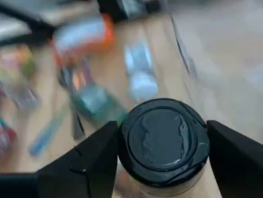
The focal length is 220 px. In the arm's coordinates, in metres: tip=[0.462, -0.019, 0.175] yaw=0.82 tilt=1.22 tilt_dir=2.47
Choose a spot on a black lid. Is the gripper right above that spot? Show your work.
Black lid: at (163, 139)
Where the gripper would land: (161, 129)
Error right in the image: about 0.001 m
Error up in the image: about -0.009 m
Image right, in the arm's axes = (cos(yaw), sin(yaw)) = (cos(0.82), sin(0.82)) = (0.682, 0.731)
Image up, in the arm's axes = (-sin(yaw), cos(yaw)) = (-0.731, 0.682)
Move = error right * image right + error up * image up = 0.001 * (0.682, 0.731) + (-0.009) * (-0.731, 0.682) = (0.007, -0.005) m
New position = tip + move = (0.462, -0.019) + (0.007, -0.005) = (0.469, -0.024) m
Length of the move = sqrt(0.007^2 + (-0.005)^2) = 0.009 m
Lined up (within 0.02 m)? 0.009 < 0.02, so yes
